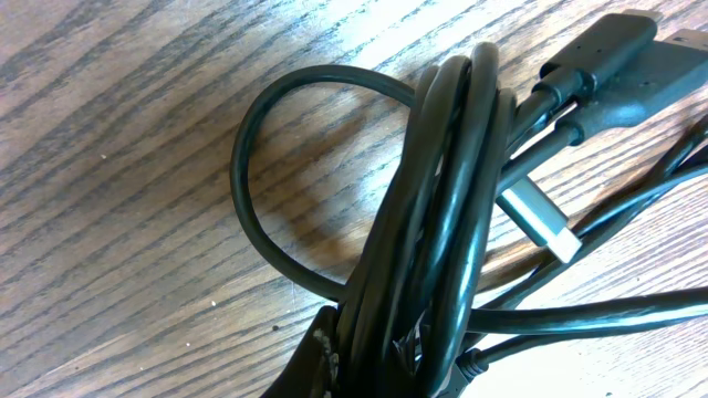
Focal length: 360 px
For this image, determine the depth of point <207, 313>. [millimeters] Estimated at 127 mm.
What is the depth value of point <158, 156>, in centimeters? Close to 10.7 cm.
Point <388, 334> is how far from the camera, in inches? Looks like 2.6 in.
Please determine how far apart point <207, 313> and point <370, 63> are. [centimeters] Somewhere around 10.1 cm.
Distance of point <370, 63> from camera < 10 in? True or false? true
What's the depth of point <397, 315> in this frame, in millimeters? It's 67 mm away.
